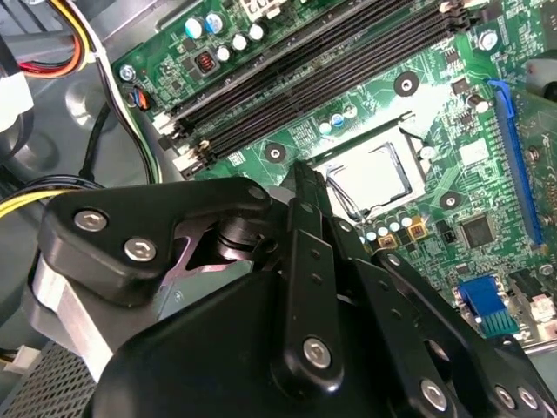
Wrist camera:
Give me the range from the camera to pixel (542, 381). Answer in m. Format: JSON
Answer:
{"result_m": 0.160}
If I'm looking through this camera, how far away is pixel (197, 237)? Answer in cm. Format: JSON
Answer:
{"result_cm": 10.2}
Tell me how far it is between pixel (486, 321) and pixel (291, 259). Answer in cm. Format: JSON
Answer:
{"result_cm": 18.7}
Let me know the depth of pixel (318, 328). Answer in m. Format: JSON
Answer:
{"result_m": 0.070}
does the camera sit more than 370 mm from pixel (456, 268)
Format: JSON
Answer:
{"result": false}
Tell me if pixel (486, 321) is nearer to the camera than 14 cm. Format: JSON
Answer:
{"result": false}
